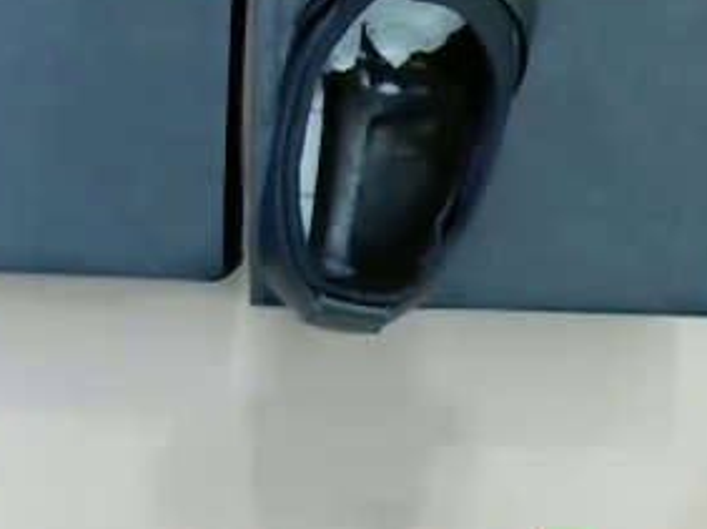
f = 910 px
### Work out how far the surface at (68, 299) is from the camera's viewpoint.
0.443 meters

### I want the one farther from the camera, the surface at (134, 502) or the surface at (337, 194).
the surface at (134, 502)

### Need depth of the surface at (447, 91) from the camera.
0.348 meters

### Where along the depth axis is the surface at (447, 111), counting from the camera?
0.348 meters

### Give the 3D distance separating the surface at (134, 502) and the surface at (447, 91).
0.249 meters

